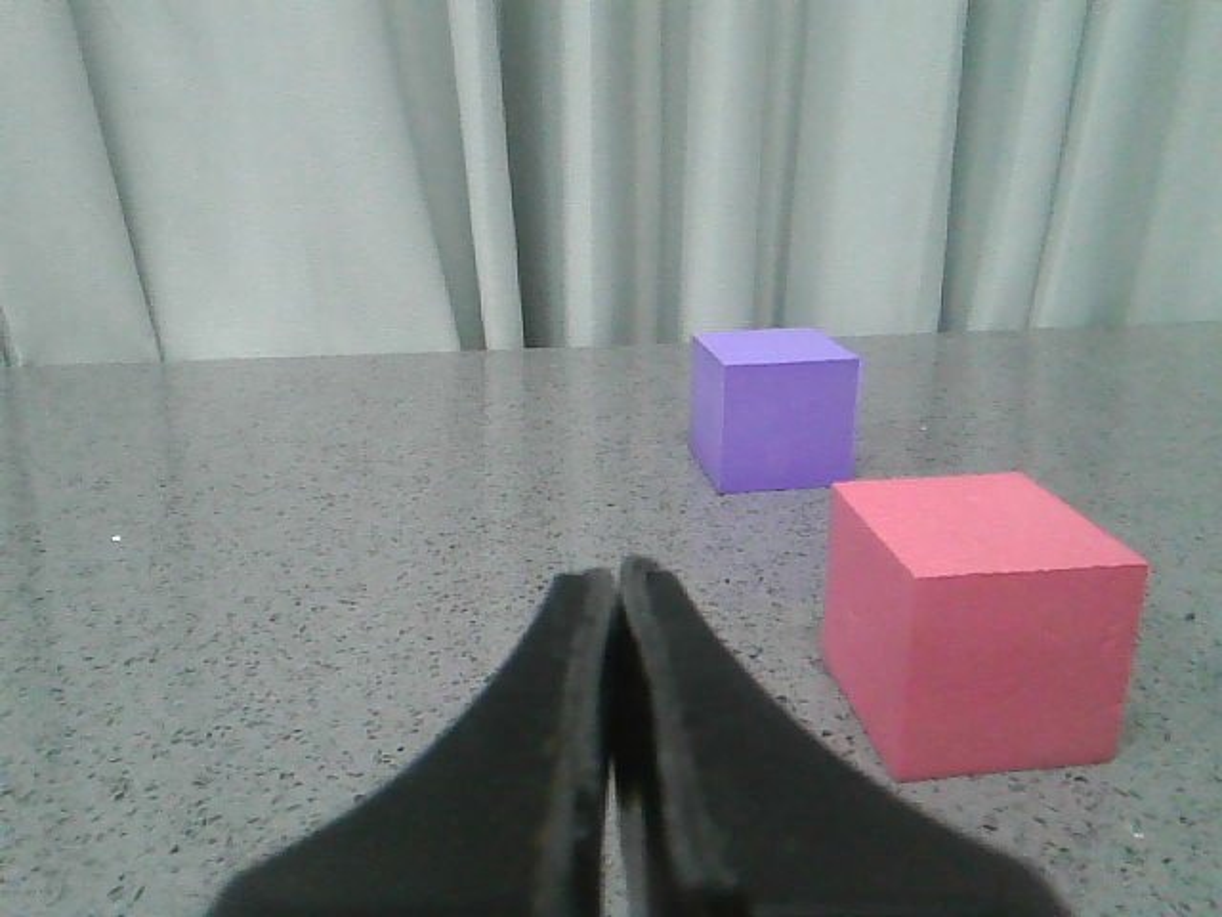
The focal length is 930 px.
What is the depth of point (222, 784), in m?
0.243
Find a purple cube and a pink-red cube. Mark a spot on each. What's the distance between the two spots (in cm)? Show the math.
Purple cube: pixel (774, 390), depth ≈ 40.1 cm
Pink-red cube: pixel (982, 606), depth ≈ 22.7 cm
Gap across the image ≈ 6.0 cm
Depth gap = 40.1 - 22.7 = 17.4 cm
Distance = √(gap across the image² + depth gap²) = √(6.0² + 17.4²) = 18.4 cm
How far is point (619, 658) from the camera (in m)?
0.110
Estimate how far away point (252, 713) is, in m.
0.270
